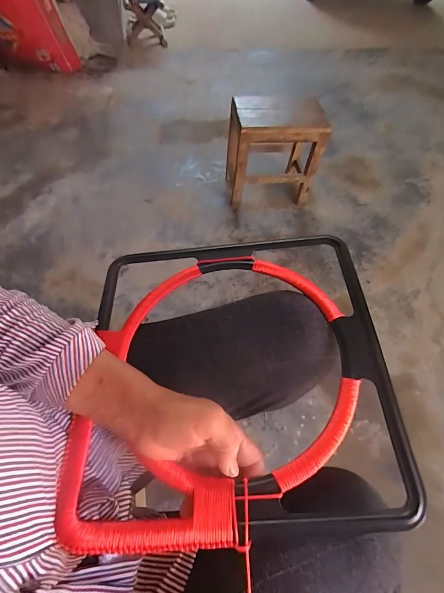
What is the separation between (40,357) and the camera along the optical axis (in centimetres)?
28.7

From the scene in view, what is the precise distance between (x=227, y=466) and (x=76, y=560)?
14.6 cm

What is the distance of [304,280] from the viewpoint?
38.3cm

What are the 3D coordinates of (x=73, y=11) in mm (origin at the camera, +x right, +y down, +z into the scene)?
(-847, -1625, 1759)

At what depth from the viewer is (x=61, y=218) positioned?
3.531 feet

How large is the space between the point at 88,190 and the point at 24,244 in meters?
0.300

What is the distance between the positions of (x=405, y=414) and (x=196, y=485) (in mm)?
685

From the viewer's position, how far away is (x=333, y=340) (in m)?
0.351

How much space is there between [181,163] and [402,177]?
90.1 cm

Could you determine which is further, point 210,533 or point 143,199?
point 143,199

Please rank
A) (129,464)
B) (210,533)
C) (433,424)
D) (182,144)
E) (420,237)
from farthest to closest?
1. (182,144)
2. (420,237)
3. (433,424)
4. (129,464)
5. (210,533)

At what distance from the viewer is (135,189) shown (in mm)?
1128

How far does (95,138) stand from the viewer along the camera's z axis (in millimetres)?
1322

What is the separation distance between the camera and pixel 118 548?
26.2 cm

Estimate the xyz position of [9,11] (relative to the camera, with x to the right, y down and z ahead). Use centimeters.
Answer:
(-96.7, -129.2, 140.0)

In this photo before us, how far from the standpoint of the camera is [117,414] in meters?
0.283

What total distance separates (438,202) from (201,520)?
157.3cm

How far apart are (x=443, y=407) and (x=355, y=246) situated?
528mm

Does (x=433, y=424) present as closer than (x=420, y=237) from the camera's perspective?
Yes

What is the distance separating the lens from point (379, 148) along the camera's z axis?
55.34 inches

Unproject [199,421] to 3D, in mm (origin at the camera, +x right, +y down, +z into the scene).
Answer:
(-19, 105, 260)

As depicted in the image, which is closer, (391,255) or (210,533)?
(210,533)

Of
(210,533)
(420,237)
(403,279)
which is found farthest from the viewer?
(420,237)
